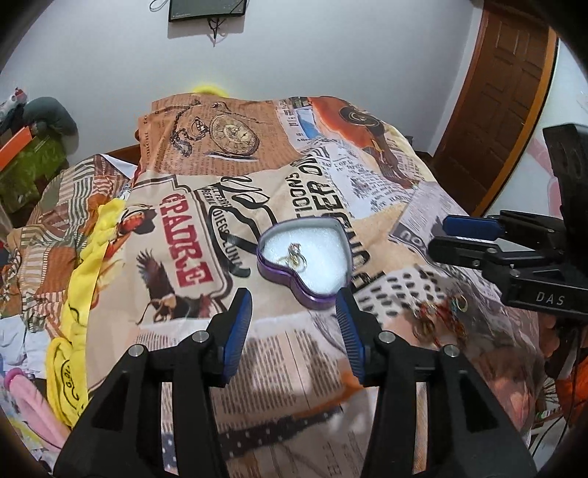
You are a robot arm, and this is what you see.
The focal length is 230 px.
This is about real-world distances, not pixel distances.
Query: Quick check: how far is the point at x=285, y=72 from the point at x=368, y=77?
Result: 59.3 cm
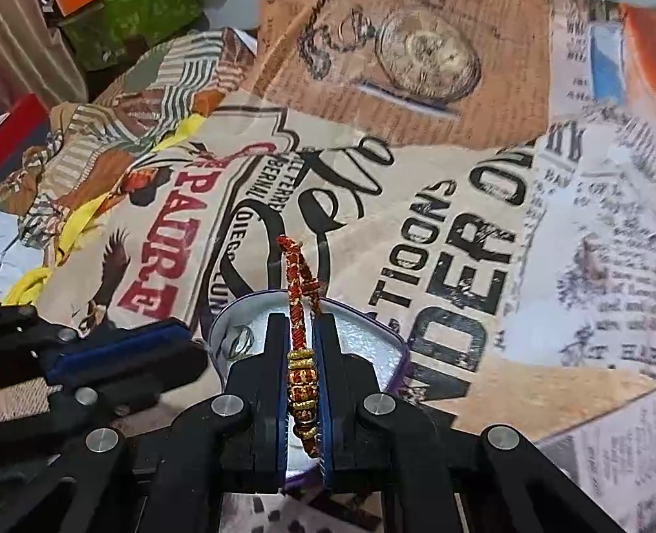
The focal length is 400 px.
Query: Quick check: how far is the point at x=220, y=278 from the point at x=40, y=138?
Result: 88.3 cm
